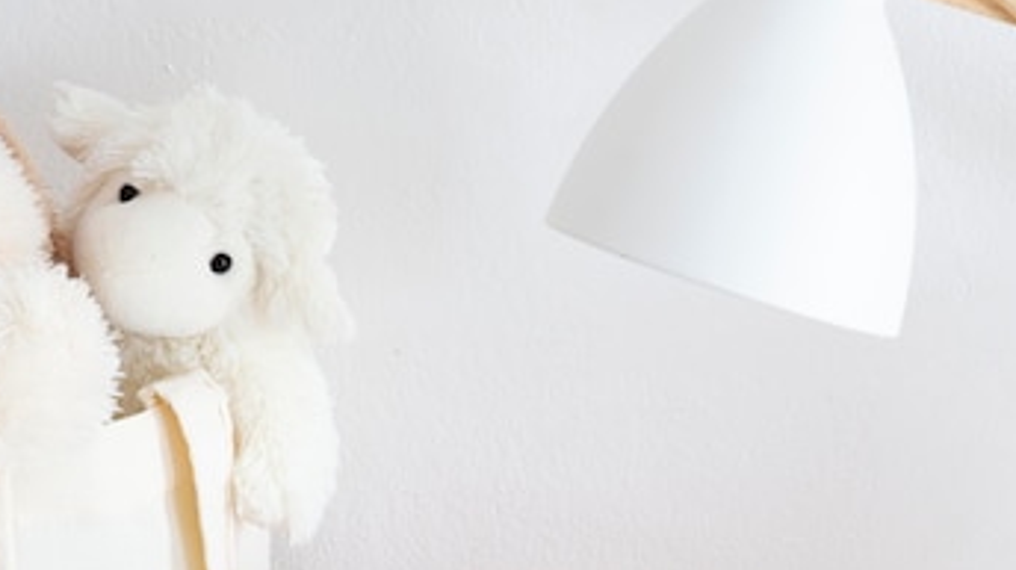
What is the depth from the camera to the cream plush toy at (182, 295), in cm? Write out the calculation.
Opposite edges: (208, 88), (260, 528)
Actual span across the view ≈ 22.0 cm
Apparent span = √((260 - 208)² + (528 - 88)²) = 443 px
Focal length ≈ 2100 px
Distance = focal length × actual span / apparent span = 2100 × 22.0 / 443 = 104.3 cm
